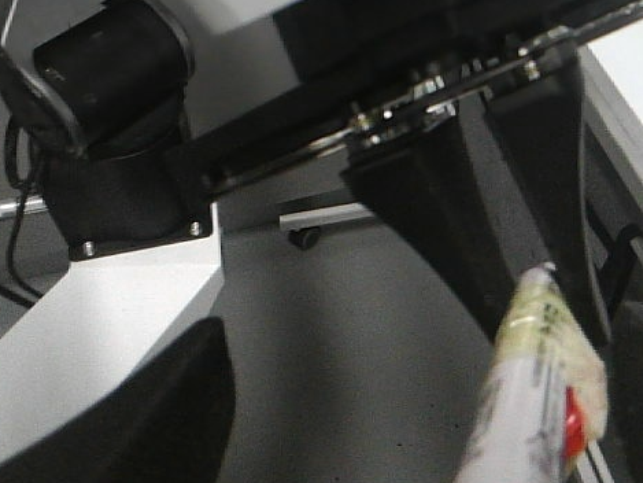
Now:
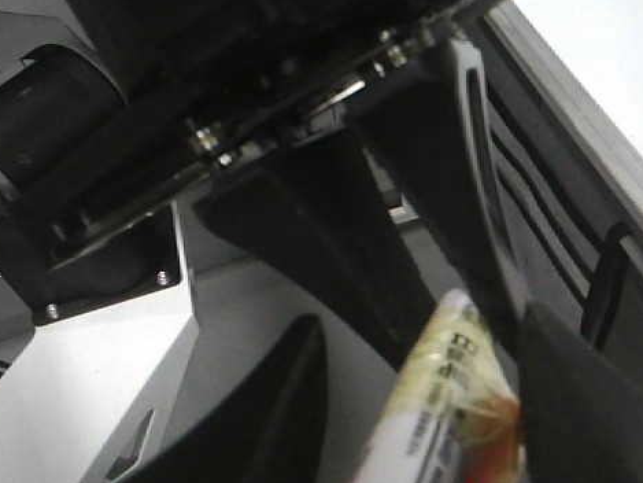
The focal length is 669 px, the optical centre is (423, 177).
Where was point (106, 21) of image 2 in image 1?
moved
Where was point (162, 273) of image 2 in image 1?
[195, 224]
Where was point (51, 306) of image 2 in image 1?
[88, 244]
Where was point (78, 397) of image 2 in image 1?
[106, 330]
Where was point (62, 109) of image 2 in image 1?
[126, 55]
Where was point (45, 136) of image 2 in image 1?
[109, 79]
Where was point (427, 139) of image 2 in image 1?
moved
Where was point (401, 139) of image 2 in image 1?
moved
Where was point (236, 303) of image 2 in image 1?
[238, 271]
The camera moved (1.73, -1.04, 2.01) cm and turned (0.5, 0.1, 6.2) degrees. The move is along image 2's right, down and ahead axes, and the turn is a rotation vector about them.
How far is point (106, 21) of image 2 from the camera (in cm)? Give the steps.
Match in image 1: it moved, so can't triangulate
Depth: about 12.5 cm
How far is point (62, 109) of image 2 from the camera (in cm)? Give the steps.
Match in image 1: (126, 55)
Lens distortion: small
With the camera's turn undone = (126, 55) rotated by (-0.5, -0.1, -6.2) degrees = (114, 94)
Disparity in x = 114 - 62 = 52 px
Pixels from centre = 114 - 423 = -309 px
Depth = (focal length * move right - pixels from centre * move ahead) / disparity = (669 * 1.73 - (-309) * 2.01) / 52 = (1157.37 - (-621.09)) / 52 = 1778.46 / 52 = 34.2 cm
